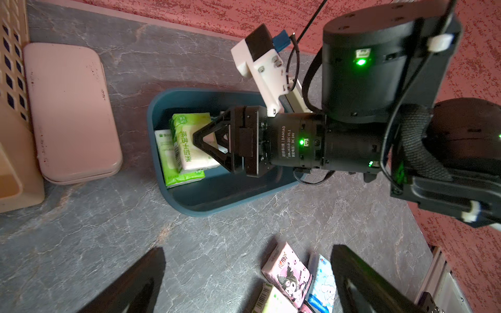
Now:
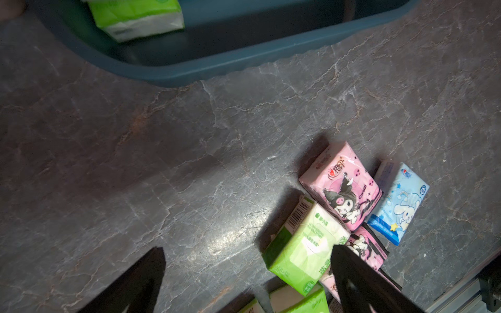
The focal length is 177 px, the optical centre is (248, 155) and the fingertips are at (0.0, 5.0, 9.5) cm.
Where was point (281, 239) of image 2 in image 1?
out of view
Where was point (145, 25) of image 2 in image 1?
[185, 182]
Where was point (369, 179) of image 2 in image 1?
[302, 266]
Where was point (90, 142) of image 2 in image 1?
[130, 248]
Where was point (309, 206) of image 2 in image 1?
[269, 289]
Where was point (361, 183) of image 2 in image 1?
[298, 269]
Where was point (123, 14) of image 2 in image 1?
[179, 180]
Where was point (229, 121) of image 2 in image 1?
[218, 231]
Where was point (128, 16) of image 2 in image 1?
[181, 180]
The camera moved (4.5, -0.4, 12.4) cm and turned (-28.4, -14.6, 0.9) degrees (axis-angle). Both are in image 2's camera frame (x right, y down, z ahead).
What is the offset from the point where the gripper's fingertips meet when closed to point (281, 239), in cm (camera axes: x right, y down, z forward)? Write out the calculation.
Same point in image 1: out of view, so can't triangulate
Depth ≈ 16.9 cm
Right of the camera ≈ 3.2 cm
Down from the camera ≈ 7.6 cm
Offset = (right, down, depth) − fingertips = (3.2, 7.6, 16.9) − (0.0, 5.0, 9.5) = (3.2, 2.6, 7.4) cm
Between the fingers? no
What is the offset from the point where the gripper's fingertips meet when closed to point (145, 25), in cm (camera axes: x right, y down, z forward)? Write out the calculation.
Same point in image 1: (185, 182)
Lens distortion: small
Corrected for the turn = (185, 182) rotated by (28.4, 14.6, -0.9) degrees = (231, 93)
Parallax in x = 231 − 145 = 86 px
Pixels from centre = 231 − 248 = -17 px
Depth = (focal length × move right − pixels from centre × move ahead) ÷ parallax = (177 × 4.5 − (-17) × 12.4) ÷ 86 = (796.5 − (-210.8)) ÷ 86 = 1007.3 ÷ 86 = 11.7 cm
Right of the camera ≈ -6.9 cm
Down from the camera ≈ -8.1 cm
Offset = (right, down, depth) − fingertips = (-6.9, -8.1, 11.7) − (0.0, 5.0, 9.5) = (-6.9, -13.1, 2.2) cm
Between the fingers? no
